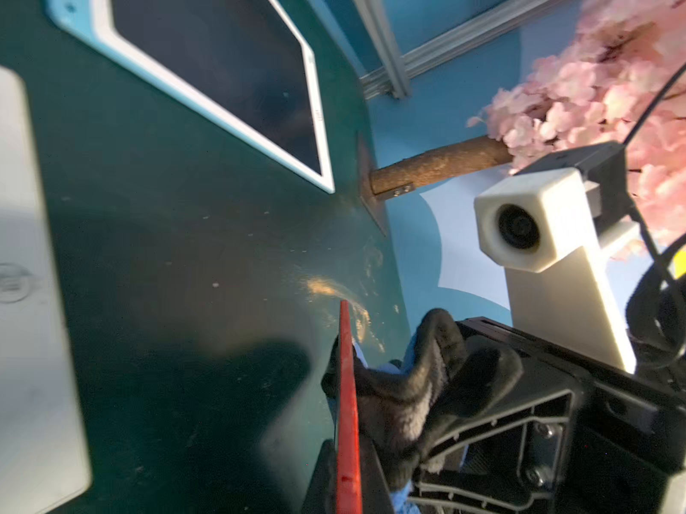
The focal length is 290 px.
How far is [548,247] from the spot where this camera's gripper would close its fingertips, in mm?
95

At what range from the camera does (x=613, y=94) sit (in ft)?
1.21

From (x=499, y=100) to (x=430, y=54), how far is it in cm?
23.3

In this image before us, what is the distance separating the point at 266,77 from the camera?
0.910 feet

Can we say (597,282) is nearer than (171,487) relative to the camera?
Yes

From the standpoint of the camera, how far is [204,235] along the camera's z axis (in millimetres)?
183

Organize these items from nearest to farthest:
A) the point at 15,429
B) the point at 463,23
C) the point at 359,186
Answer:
1. the point at 15,429
2. the point at 359,186
3. the point at 463,23

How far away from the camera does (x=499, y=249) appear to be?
0.402 feet

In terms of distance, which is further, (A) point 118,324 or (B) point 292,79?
(B) point 292,79

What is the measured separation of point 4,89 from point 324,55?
16.13 inches

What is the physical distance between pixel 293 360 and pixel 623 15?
544 millimetres

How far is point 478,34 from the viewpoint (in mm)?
573

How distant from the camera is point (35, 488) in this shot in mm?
95

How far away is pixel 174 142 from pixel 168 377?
0.13m

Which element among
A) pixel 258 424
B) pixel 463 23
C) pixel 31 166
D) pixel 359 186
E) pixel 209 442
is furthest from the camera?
pixel 463 23

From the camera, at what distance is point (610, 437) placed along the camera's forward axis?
0.362 ft

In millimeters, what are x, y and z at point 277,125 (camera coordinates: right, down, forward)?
(-62, -115, 280)

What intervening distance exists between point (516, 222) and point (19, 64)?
0.20m

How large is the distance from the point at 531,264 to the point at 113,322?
0.18m

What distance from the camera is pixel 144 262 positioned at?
0.15 meters

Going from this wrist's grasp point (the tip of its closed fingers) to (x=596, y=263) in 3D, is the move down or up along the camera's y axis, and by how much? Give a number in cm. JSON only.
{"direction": "up", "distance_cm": 5.5}

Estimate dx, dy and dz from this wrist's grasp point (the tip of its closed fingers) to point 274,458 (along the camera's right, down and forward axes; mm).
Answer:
(-51, 80, 108)

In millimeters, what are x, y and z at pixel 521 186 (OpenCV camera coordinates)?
(68, -25, 112)

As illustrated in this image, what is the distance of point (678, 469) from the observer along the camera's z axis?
0.306 ft

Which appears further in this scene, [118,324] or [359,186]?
[359,186]

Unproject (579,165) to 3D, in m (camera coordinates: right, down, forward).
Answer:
(0.090, -0.032, 0.111)

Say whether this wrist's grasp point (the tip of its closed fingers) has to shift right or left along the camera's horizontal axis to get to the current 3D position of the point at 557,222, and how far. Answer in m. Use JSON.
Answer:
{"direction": "right", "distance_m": 0.074}
